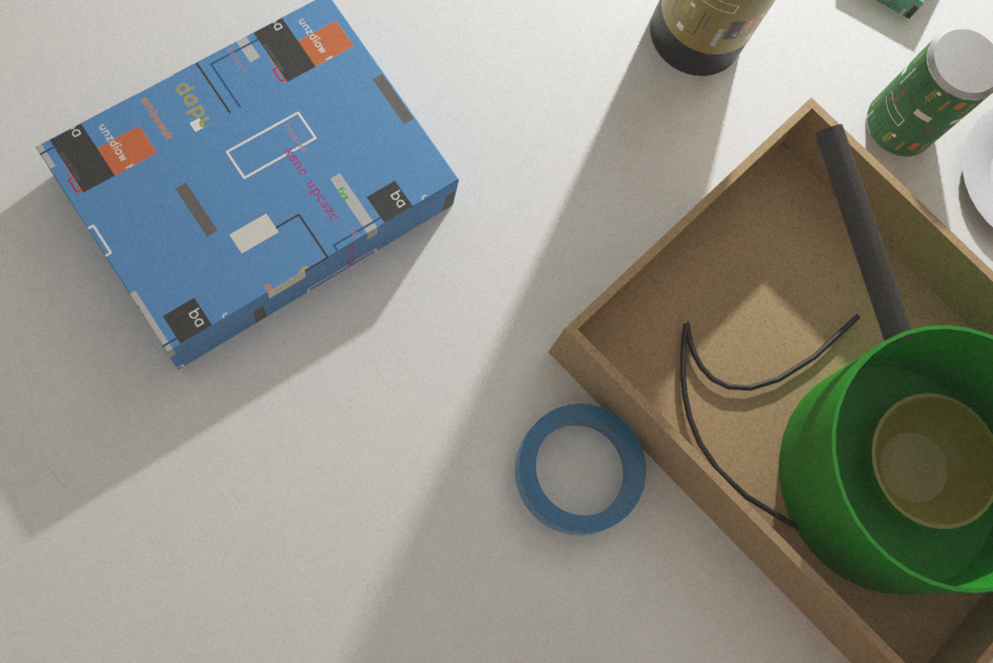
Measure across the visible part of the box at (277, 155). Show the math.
Actual size ≈ 26.4 cm
Edges: (106, 258), (392, 87)
Apparent size = √((392 − 106)² + (258 − 87)²) = 333 px
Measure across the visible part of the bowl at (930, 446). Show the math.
Actual size ≈ 10.8 cm
Edges: (930, 393), (930, 527)
Apparent size = 527 − 393 = 134 px
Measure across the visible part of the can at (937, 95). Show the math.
Actual size ≈ 6.4 cm
Edges: (907, 65), (961, 119)
Apparent size = √((961 − 907)² + (119 − 65)²) = 76 px
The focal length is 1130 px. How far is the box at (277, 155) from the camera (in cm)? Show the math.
Depth = focal length × actual size ÷ apparent size = 1130 × 26.4 ÷ 333 = 89.6 cm
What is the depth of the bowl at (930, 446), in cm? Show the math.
Depth = focal length × actual size ÷ apparent size = 1130 × 10.8 ÷ 134 = 91.1 cm
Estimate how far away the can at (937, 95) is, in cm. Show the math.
Depth = focal length × actual size ÷ apparent size = 1130 × 6.4 ÷ 76 = 95.2 cm
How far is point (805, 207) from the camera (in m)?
1.008
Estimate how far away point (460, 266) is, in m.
0.957
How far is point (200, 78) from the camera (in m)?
0.910
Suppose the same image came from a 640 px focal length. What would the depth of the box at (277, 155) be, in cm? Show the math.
Depth = focal length × actual size ÷ apparent size = 640 × 26.4 ÷ 333 = 50.7 cm
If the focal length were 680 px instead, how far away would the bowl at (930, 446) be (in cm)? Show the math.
Depth = focal length × actual size ÷ apparent size = 680 × 10.8 ÷ 134 = 54.8 cm
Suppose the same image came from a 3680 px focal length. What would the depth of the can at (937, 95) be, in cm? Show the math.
Depth = focal length × actual size ÷ apparent size = 3680 × 6.4 ÷ 76 = 309.9 cm
